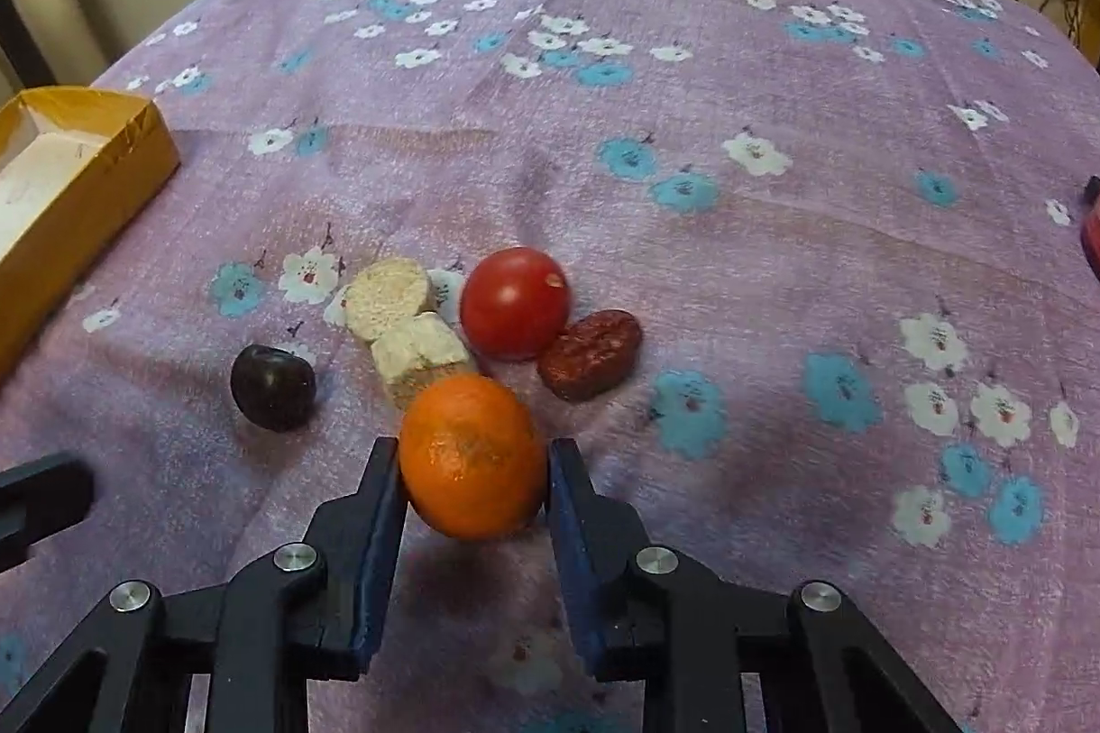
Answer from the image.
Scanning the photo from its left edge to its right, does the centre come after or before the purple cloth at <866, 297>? Before.
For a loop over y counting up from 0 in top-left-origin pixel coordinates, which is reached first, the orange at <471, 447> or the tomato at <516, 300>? The tomato.
